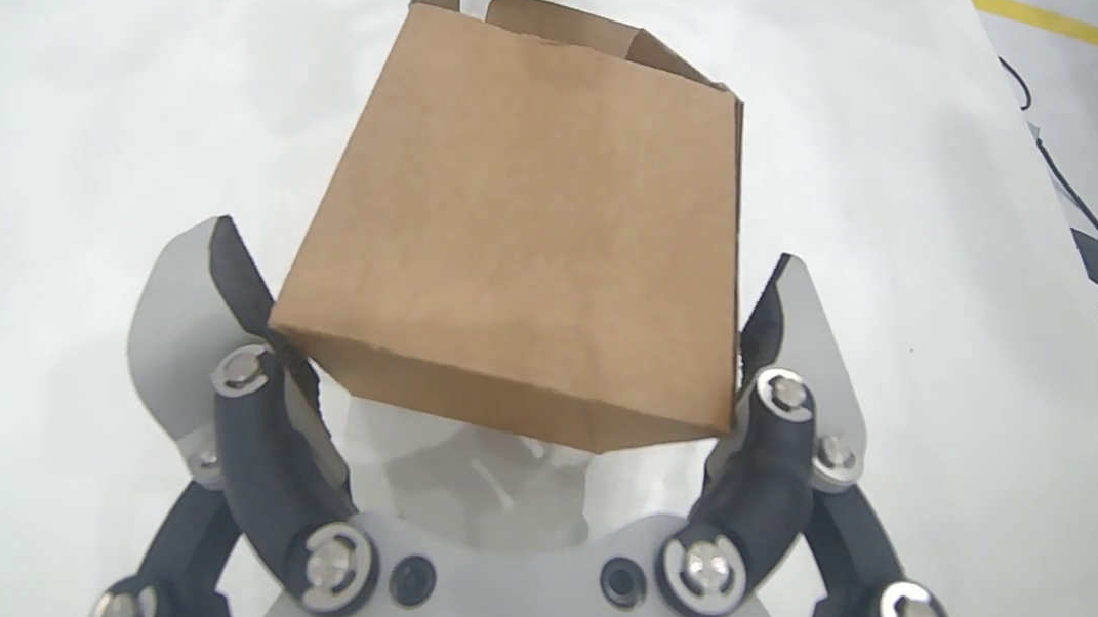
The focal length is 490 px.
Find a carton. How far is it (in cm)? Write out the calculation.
Position in the image: (523, 242)
Opposite edges: (345, 151), (737, 310)
Size in the image = √((737 - 345)² + (310 - 151)²) = 423 px
True size ≈ 8.2 cm
Distance = focal length × true size / size in the image = 490 × 8.2 / 423 = 9.5 cm
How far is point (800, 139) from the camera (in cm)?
22.9
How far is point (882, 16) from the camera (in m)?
0.287
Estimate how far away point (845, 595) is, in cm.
6.7
